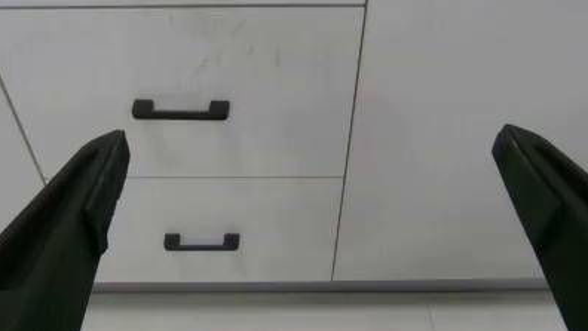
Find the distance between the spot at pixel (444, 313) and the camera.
815 mm

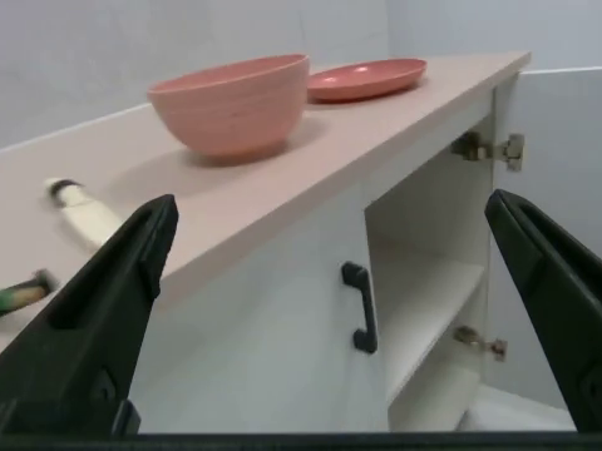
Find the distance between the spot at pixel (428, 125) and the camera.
416 mm

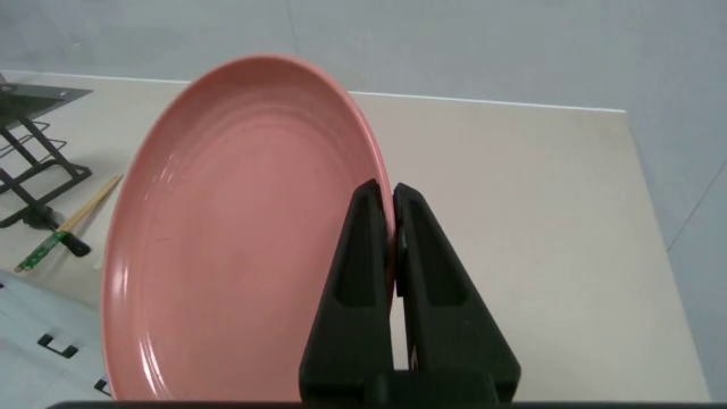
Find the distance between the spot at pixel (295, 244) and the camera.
154 mm

